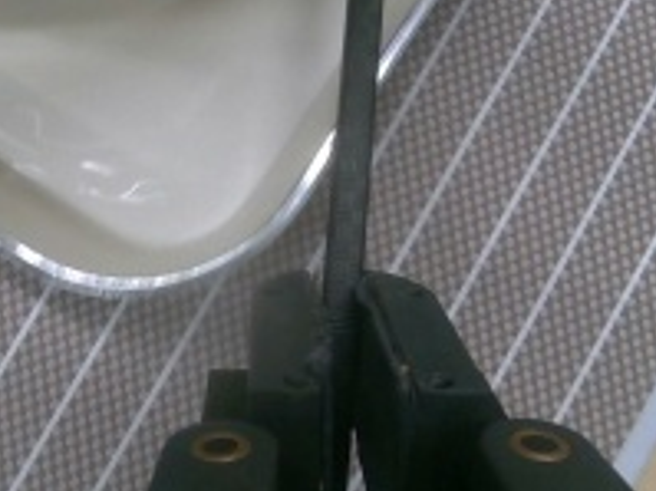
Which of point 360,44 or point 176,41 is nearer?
point 360,44

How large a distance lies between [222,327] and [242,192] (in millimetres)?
25

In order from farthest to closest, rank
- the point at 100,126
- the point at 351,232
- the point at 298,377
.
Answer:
the point at 100,126 → the point at 351,232 → the point at 298,377

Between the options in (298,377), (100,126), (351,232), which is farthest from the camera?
(100,126)

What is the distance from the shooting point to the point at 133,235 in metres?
0.126

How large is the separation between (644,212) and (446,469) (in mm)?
84

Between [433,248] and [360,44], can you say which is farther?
[433,248]

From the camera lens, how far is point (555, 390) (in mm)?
133

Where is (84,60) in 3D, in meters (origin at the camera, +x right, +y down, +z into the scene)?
(-0.045, -0.034, 0.130)

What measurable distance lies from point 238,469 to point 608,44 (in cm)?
11.3

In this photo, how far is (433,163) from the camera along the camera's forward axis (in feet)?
0.442

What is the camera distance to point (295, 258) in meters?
0.131

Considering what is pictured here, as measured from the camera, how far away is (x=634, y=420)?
134 mm

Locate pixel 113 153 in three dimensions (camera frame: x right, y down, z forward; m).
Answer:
(-0.039, -0.017, 0.128)

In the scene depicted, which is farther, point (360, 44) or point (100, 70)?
point (100, 70)

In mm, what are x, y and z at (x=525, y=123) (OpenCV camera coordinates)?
(36, -22, 137)

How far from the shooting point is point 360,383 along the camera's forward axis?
0.090 m

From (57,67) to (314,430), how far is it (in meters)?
0.090

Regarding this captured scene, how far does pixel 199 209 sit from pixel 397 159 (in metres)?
0.037

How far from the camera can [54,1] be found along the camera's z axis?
0.427ft

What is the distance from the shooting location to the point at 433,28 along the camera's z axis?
13.8cm

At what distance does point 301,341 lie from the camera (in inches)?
3.28
